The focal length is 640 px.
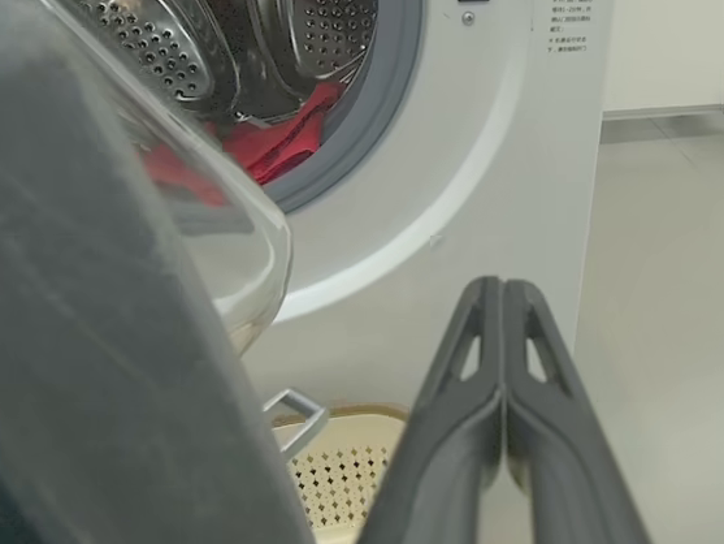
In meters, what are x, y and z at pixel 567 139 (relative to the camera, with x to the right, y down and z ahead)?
(0.133, -0.085, 0.399)

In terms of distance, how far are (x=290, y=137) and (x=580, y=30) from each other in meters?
0.20

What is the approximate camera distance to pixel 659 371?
0.65m

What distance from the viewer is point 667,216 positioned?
0.85m

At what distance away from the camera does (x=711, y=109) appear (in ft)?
3.24

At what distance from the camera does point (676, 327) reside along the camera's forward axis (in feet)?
2.28

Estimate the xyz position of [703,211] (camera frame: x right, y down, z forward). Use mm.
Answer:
(492, -81, 851)

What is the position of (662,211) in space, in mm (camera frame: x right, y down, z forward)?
(430, -81, 861)

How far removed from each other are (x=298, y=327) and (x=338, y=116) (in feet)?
0.50

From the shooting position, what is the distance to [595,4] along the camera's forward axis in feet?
1.12

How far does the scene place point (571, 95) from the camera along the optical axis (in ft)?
1.24

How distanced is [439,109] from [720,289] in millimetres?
534

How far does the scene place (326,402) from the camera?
0.53 meters

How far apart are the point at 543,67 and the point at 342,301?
0.693 feet

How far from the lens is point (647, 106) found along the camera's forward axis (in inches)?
38.19

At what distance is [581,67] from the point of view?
1.199 feet
